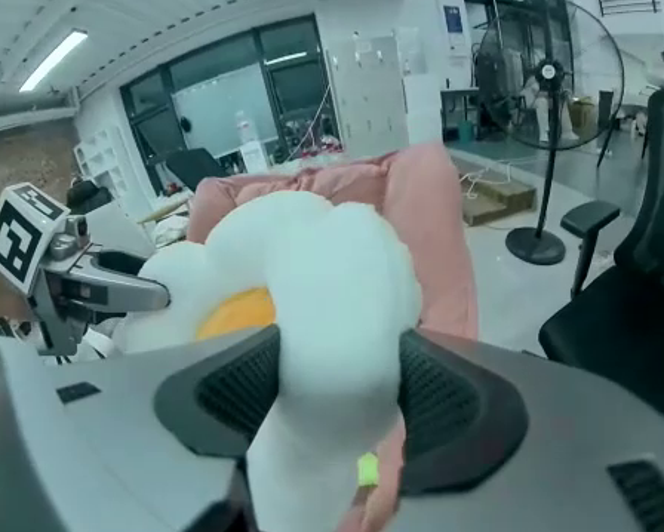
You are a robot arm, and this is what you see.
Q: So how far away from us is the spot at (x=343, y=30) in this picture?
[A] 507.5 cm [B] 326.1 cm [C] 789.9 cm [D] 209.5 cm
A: [D]
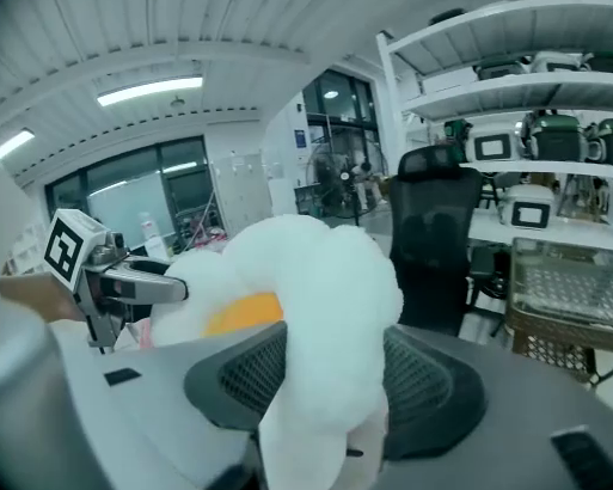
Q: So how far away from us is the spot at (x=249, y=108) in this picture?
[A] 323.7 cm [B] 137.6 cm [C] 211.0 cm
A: [A]
